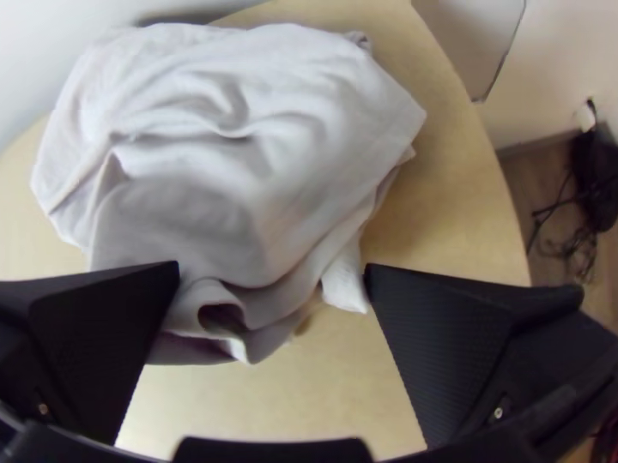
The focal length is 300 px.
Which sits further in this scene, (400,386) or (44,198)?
(44,198)

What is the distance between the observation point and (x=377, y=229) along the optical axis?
0.502 feet

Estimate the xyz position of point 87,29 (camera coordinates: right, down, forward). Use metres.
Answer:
(-0.234, -0.213, 0.192)

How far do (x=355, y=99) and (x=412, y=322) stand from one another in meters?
0.088

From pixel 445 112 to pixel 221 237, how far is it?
0.479 ft

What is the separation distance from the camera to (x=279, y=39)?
5.17 inches

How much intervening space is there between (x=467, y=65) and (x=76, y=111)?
19.35 inches

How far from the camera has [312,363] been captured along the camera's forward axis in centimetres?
14.6

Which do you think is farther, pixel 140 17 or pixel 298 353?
pixel 140 17

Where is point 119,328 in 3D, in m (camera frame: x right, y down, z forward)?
(-0.048, 0.028, 0.063)

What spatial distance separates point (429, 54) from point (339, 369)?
0.204 meters

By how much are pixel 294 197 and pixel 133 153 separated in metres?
0.085

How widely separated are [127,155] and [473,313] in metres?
0.152

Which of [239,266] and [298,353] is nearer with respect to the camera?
[239,266]

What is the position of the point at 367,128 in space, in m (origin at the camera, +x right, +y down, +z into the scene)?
(0.024, -0.041, 0.112)

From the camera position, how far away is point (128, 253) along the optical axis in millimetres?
100

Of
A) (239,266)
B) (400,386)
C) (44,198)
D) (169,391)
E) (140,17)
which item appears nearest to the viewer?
(239,266)

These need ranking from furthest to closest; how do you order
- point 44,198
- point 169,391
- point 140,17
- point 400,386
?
point 140,17 → point 44,198 → point 169,391 → point 400,386

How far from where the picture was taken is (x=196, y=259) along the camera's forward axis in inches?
4.01

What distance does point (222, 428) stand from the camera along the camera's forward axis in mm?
146

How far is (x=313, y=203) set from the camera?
0.107 m

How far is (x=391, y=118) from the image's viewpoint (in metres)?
0.115

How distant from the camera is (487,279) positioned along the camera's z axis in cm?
13.8
